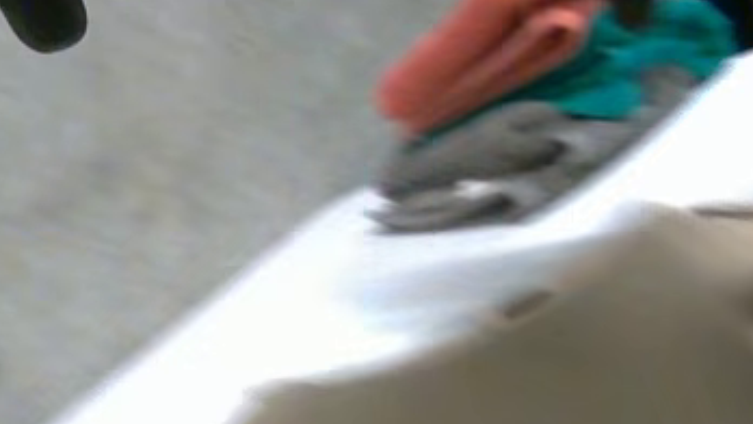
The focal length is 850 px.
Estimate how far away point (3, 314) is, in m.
0.706
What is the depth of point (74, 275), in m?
0.759
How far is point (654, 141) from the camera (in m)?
0.589
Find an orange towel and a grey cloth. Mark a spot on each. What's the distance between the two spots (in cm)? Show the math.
Orange towel: at (524, 18), depth ≈ 57.9 cm
Grey cloth: at (505, 165), depth ≈ 58.3 cm
Difference across the image ≈ 10.1 cm
Depth difference = 58.3 - 57.9 = 0.4 cm
Distance = √(difference across the image² + depth difference²) = √(10.1² + 0.4²) = 10.1 cm
